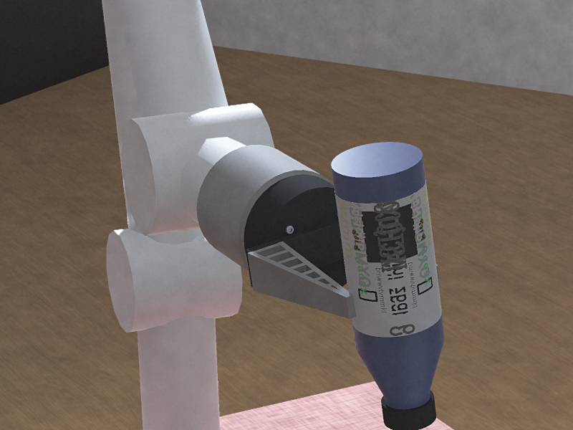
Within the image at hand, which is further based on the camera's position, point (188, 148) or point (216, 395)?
point (216, 395)

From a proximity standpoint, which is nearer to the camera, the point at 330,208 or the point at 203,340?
the point at 330,208

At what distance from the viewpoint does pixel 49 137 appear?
5.131 m

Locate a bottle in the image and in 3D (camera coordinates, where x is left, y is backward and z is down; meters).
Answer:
[392, 275], at (-0.057, -1.257, 0.033)

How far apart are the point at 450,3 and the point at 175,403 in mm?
3794

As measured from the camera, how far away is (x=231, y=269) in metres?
1.690

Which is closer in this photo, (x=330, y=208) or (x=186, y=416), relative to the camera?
(x=330, y=208)

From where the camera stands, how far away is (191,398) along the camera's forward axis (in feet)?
5.630

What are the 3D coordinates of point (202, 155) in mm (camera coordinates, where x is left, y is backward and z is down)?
(52, -1450, -37)

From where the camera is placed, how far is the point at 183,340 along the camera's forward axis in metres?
1.701

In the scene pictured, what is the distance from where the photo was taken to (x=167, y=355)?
1705 mm

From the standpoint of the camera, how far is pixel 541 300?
159.84 inches

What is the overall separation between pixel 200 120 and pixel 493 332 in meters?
2.490

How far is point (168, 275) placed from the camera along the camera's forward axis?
1.675 m

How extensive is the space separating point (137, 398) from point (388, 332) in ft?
8.068

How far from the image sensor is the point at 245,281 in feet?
13.797

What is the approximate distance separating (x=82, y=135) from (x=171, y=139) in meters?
3.697

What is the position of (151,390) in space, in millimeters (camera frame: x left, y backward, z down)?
(100, -1721, 129)
